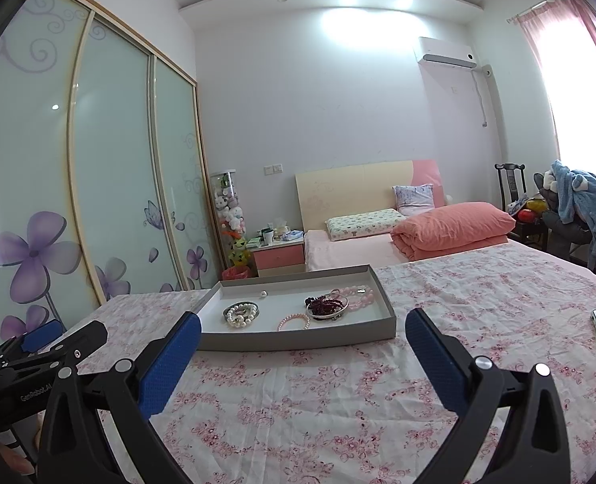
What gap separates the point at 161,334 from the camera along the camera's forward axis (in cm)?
38.2

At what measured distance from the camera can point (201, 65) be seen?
2.074 m

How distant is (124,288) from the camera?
41.71 inches

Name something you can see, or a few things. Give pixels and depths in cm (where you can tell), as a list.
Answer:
- loose pearl (263, 293): 49.2 cm
- small pink bead bracelet (293, 322)
- white pearl bracelet (241, 313)
- pale pink bracelet (358, 295)
- silver bangle (326, 305)

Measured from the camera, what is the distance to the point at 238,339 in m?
0.313

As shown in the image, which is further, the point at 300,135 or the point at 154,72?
the point at 300,135

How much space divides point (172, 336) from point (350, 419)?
198 mm

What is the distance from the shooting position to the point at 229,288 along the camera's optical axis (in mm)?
525

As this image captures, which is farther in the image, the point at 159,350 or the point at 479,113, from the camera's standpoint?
the point at 479,113

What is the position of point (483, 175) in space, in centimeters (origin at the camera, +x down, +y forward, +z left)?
(-79.3, 225.3, -220.7)

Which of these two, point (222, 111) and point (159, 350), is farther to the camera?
point (222, 111)

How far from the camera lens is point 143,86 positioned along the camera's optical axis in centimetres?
125.7

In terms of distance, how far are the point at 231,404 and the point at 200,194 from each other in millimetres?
2236

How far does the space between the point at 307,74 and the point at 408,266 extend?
7.824ft

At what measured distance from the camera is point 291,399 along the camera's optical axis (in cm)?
22.7

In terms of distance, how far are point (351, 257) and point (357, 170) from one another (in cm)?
108.1

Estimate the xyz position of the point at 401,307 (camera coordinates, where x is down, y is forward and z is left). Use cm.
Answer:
(10.6, 36.4, -16.7)

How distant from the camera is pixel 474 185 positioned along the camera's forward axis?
228.7 cm
